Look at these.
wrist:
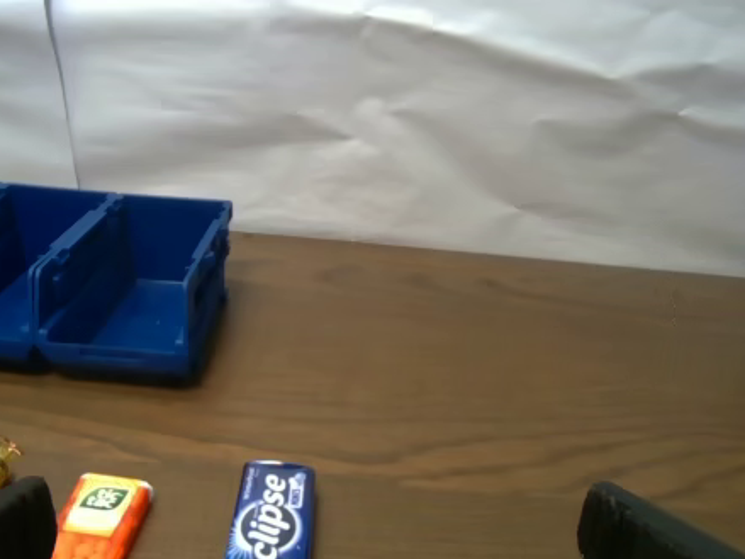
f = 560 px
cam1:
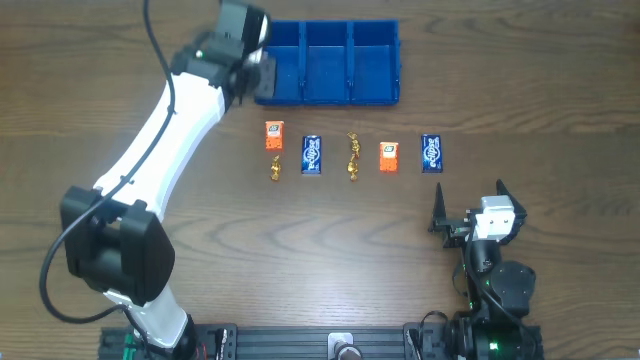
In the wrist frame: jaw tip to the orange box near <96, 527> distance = 209 millimeters
